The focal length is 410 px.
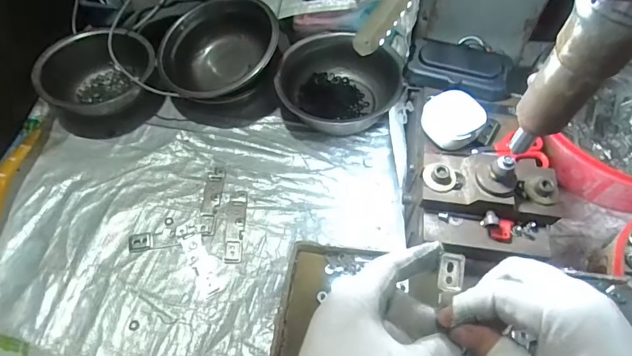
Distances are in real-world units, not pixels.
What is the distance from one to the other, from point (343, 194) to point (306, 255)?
0.133 m

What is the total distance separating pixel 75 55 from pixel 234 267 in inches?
15.90

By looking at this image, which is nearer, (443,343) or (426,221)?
(443,343)

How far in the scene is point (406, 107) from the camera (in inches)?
19.25

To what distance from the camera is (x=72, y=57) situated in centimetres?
59.3

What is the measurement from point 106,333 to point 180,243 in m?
0.113

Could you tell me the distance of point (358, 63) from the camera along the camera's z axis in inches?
22.69

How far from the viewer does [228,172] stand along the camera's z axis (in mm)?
511

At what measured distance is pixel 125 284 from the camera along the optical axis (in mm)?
440

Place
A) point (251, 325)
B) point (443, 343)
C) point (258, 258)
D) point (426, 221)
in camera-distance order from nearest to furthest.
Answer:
point (443, 343) < point (426, 221) < point (251, 325) < point (258, 258)

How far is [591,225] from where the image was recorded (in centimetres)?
48.5

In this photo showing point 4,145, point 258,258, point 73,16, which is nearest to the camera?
point 258,258

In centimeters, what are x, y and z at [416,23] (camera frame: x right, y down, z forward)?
(13.5, -20.7, 54.8)

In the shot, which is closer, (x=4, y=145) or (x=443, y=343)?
(x=443, y=343)

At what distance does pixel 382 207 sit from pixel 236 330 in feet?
0.711

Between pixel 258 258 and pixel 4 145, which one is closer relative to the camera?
pixel 258 258

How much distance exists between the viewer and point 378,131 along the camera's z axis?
553 millimetres

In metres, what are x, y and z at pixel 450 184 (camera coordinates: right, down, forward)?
(0.120, 0.006, 0.366)

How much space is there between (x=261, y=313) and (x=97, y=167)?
28.3cm

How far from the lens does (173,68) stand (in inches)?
21.47

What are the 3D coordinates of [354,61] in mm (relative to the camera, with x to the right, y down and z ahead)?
(54, -164, 577)

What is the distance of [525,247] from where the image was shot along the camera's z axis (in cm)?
35.7

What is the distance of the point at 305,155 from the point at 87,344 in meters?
0.313
